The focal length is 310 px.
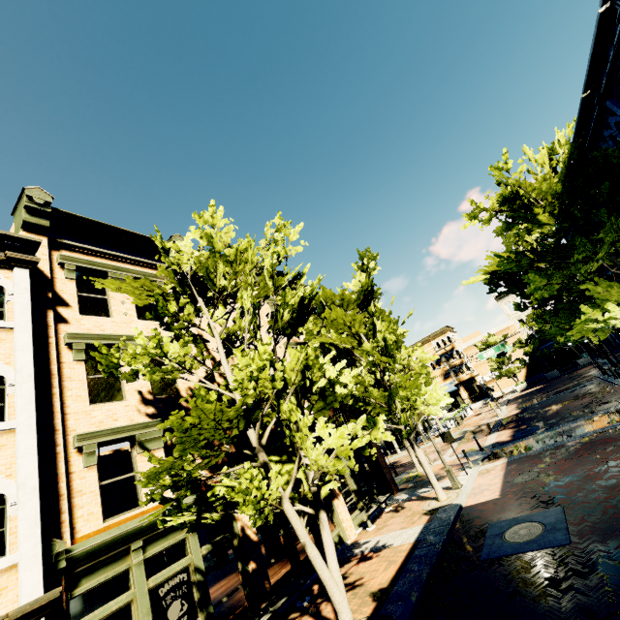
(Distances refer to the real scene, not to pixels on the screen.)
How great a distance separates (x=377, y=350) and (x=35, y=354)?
11.5 meters

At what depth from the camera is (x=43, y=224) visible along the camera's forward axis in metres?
10.1

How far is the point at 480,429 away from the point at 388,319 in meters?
17.9

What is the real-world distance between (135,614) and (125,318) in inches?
321

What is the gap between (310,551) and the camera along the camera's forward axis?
6695 mm

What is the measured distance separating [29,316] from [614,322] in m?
17.2

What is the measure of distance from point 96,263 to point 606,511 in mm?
16439

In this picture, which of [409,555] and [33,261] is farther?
[409,555]

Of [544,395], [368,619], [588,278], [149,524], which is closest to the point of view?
[368,619]

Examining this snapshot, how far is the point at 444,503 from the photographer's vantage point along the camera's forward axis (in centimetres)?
1222

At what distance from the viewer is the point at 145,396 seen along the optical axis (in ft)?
32.9

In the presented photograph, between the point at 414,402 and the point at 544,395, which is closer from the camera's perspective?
the point at 414,402

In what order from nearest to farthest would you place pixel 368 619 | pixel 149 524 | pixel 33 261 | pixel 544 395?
1. pixel 368 619
2. pixel 149 524
3. pixel 33 261
4. pixel 544 395

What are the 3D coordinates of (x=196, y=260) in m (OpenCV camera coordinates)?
(-3.35, -1.47, 9.12)

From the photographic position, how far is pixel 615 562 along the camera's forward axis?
5.71 metres

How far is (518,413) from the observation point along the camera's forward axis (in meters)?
25.5

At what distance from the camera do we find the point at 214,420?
5965 mm

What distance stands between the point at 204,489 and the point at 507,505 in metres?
9.62

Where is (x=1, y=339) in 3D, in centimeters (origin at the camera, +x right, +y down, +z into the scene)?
(-734, 70, 737)

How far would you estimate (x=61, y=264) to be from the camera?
1029 centimetres

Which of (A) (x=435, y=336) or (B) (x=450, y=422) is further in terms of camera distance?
(A) (x=435, y=336)

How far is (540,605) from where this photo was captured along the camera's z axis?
551 centimetres

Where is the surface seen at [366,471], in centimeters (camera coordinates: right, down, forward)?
(299, 851, 1636)
